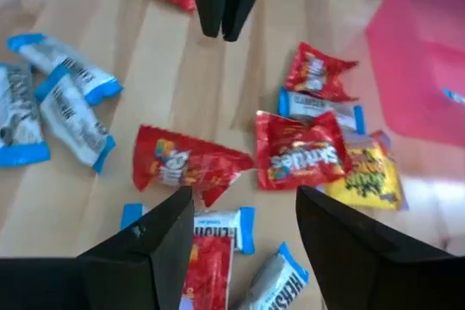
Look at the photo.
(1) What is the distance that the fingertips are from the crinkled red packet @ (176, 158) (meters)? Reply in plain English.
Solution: Straight-line range from the fingertips to the crinkled red packet @ (176, 158): 0.063 meters.
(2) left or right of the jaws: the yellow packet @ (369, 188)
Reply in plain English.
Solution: For alignment with the yellow packet @ (369, 188), the direction of travel is right.
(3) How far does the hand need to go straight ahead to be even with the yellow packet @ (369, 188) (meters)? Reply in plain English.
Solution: Along the gripper's pointing direction, the yellow packet @ (369, 188) lies ahead of the fingertips by 0.114 meters.
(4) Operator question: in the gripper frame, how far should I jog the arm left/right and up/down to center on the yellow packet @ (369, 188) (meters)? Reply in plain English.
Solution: In the gripper frame, pointing the fingers straight at the yellow packet @ (369, 188) calls for a shift of 0.111 meters right and 0.054 meters down.
